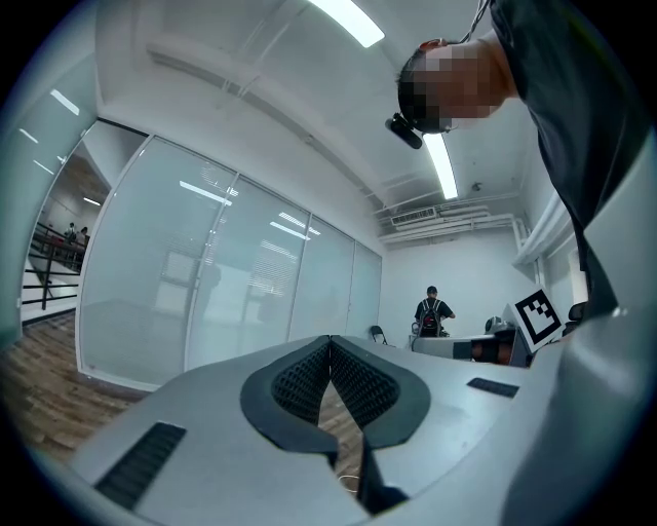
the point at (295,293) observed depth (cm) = 185
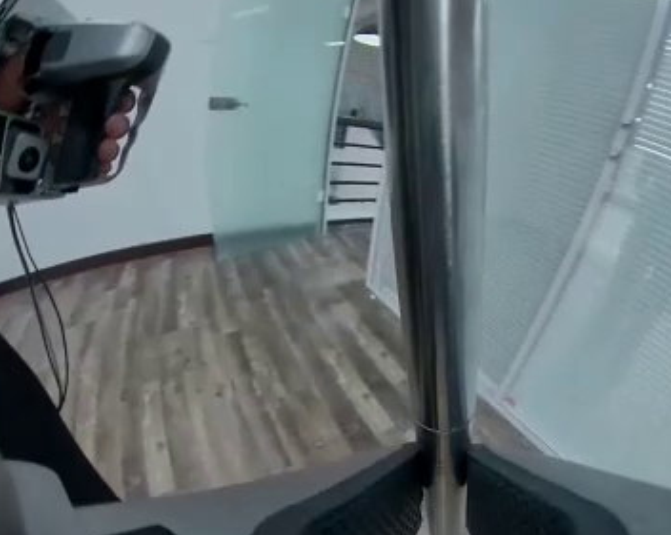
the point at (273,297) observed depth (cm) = 171
